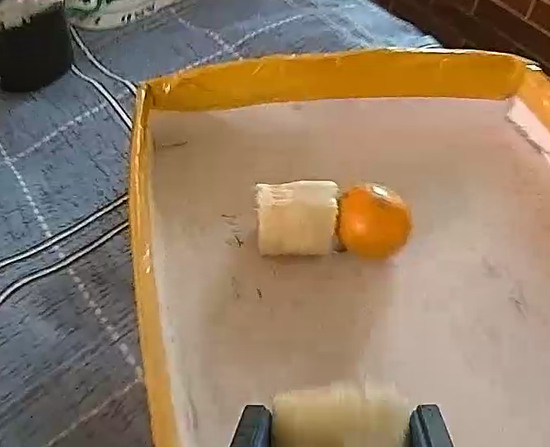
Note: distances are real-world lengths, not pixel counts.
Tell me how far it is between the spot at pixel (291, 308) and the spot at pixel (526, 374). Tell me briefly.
Close to 4.1 inches.

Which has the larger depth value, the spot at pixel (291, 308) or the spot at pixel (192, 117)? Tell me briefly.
The spot at pixel (192, 117) is the farther one.

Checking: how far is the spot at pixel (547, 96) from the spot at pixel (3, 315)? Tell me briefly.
Close to 12.1 inches.

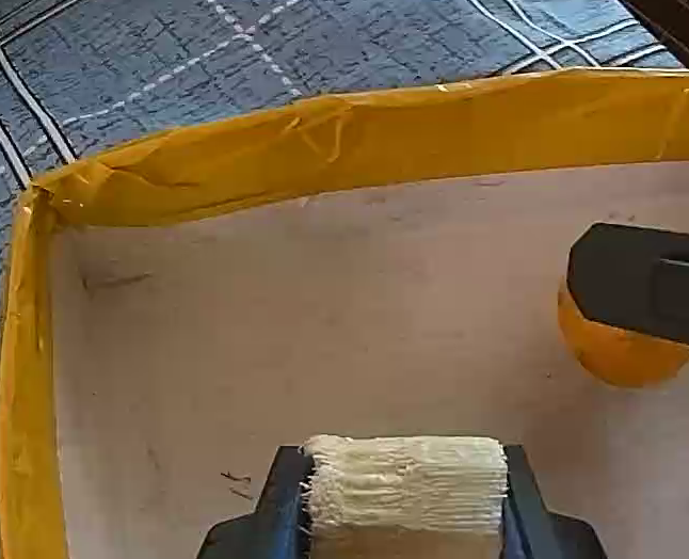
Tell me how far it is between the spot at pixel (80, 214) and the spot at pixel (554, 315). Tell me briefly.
Close to 4.5 inches.

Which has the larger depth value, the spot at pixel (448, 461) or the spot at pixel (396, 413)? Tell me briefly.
The spot at pixel (396, 413) is the farther one.

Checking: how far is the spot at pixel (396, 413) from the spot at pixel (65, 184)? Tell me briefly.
Close to 3.5 inches.

